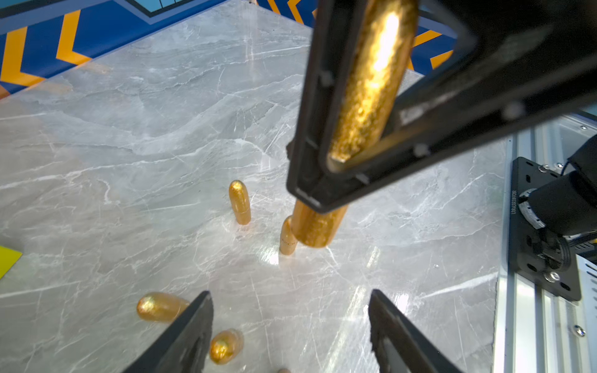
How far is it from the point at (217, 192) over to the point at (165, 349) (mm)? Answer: about 220 mm
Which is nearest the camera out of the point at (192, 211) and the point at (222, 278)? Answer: the point at (222, 278)
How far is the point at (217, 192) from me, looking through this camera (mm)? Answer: about 271 mm
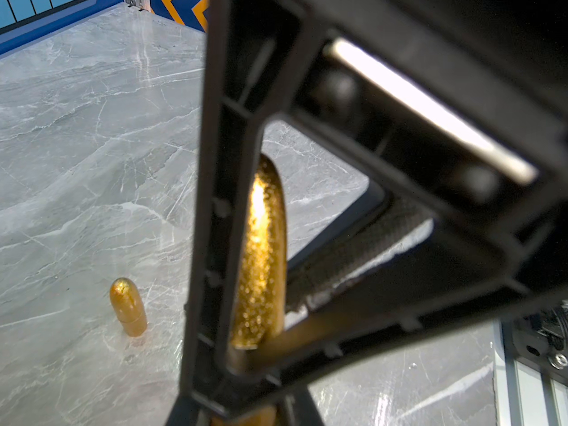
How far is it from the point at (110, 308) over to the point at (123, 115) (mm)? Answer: about 250 mm
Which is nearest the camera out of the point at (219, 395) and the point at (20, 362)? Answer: the point at (219, 395)
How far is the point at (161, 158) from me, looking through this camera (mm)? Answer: about 351 mm
